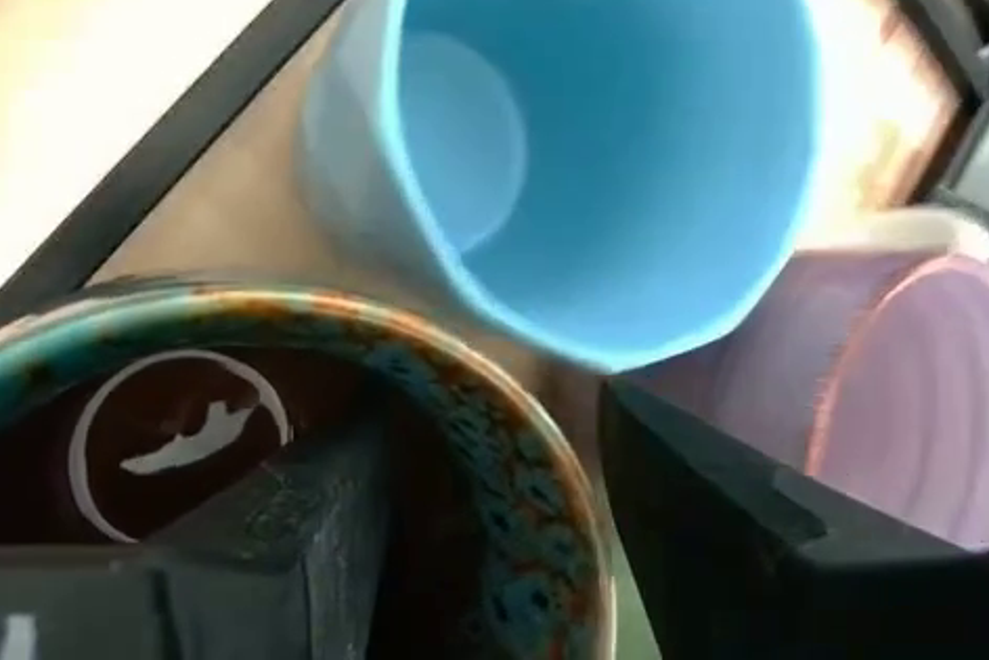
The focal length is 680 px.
Q1. Which vertical way does the arm shift, in its camera's picture, to aim straight at the blue mug?
A1. Up

Q2. Estimate how much forward motion is left before the fingertips draw even with the blue mug. Answer in cm. Round it.
A2. 9 cm

Q3. In the photo, does the blue mug appear to the left of the hand? Write 1 for yes and 0 for no.
A3. 0

